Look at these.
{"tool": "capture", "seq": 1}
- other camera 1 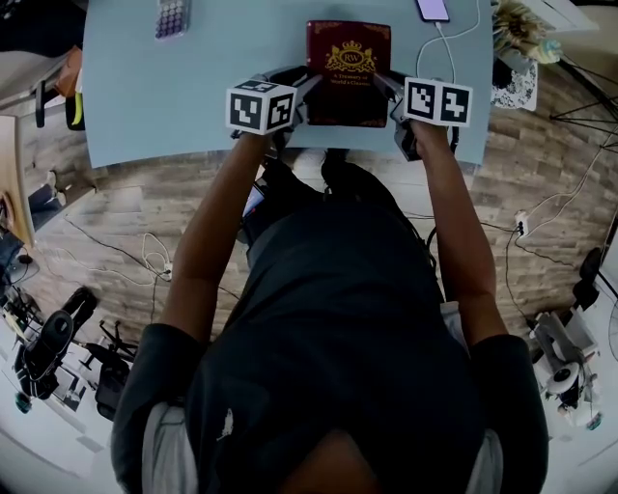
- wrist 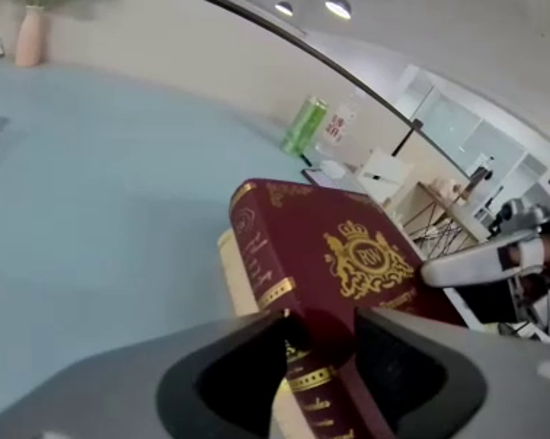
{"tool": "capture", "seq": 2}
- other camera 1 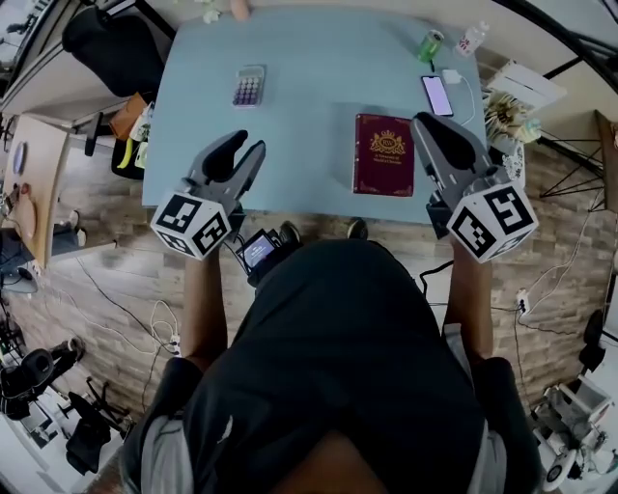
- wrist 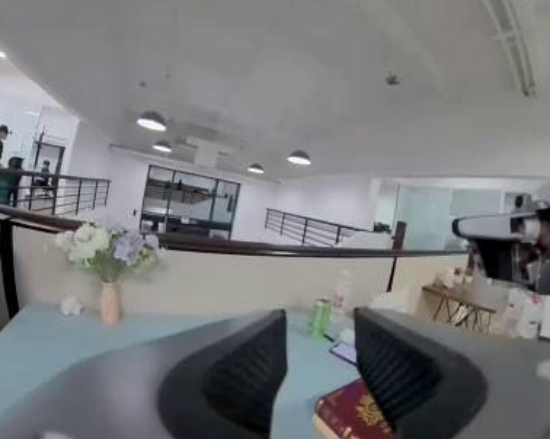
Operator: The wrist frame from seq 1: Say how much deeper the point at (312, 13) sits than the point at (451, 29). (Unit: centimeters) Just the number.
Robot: 234.2
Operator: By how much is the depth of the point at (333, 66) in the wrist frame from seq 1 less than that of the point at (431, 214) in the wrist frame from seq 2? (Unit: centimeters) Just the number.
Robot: 378.0
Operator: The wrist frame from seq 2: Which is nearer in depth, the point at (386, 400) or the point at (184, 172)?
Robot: point at (386, 400)
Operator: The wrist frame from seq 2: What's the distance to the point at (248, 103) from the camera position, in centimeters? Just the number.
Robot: 438.3
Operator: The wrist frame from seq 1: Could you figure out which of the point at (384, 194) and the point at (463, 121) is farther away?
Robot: point at (463, 121)
